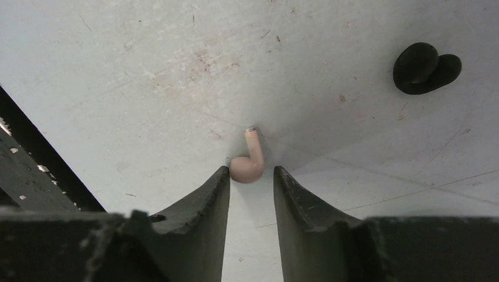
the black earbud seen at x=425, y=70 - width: 2.6cm
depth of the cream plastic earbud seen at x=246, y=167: 14.4cm
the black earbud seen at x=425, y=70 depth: 10.9cm
